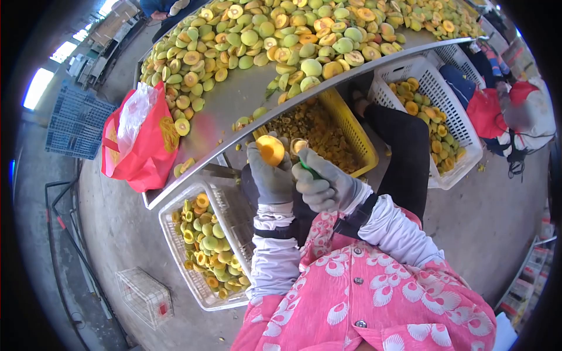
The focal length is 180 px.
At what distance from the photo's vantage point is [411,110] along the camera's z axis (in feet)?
1.942

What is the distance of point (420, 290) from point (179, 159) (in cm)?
74.4

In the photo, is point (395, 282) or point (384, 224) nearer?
point (395, 282)

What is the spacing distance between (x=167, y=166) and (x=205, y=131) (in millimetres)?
189

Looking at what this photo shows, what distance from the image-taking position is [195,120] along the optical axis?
56.3 centimetres

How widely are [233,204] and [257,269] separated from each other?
504 millimetres

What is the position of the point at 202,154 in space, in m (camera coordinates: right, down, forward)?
(-0.300, -0.102, 0.576)

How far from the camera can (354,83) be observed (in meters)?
0.800

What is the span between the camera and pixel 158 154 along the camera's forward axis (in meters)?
0.492

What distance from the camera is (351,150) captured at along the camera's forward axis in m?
0.779

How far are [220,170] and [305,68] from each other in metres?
0.559

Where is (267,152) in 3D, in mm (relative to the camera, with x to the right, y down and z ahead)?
(-43, -64, 362)

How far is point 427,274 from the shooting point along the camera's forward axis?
0.604ft

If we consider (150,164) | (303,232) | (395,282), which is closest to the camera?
(395,282)

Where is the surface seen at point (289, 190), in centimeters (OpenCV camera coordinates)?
(0.1, 1.5, 36.2)

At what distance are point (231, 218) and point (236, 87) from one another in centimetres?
51.3

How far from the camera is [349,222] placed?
1.120ft

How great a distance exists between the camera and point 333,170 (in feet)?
0.991

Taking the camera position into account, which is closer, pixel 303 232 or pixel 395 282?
pixel 395 282

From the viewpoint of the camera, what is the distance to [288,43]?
0.462 meters

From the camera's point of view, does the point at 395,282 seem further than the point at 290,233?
No

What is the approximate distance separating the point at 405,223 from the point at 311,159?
21.3cm

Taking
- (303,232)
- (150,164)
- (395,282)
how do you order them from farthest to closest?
(150,164), (303,232), (395,282)
